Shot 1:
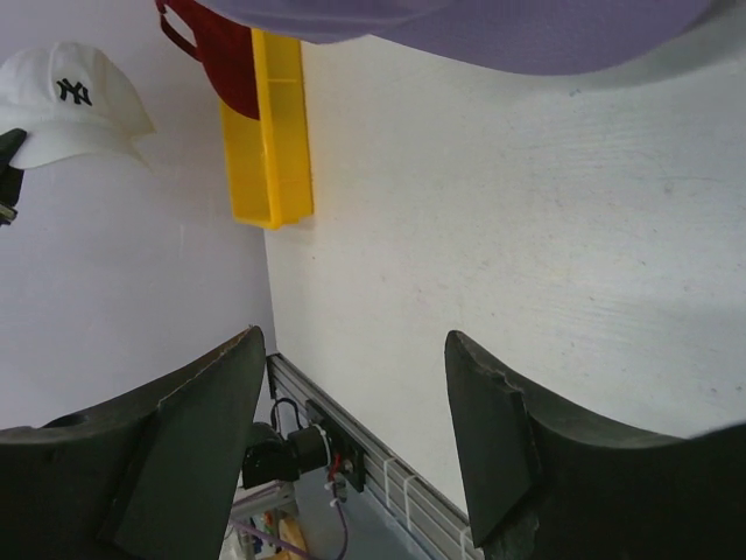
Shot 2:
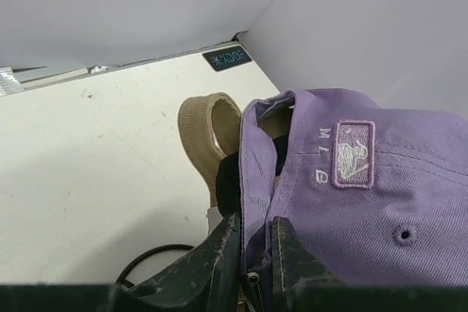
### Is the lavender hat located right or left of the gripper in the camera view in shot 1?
Right.

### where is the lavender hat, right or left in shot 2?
Right.

